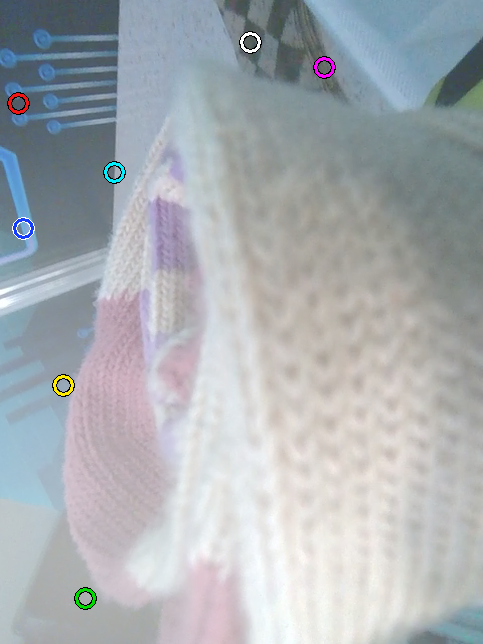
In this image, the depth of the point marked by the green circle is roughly 77 mm.
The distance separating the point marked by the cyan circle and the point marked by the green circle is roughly 658 mm.
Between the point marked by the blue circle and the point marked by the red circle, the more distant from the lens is the point marked by the blue circle.
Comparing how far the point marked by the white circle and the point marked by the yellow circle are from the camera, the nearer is the point marked by the white circle.
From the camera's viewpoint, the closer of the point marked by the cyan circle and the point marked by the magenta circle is the point marked by the magenta circle.
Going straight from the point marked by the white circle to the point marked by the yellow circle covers 614 mm.
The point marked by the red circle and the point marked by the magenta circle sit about 388 mm from each other.
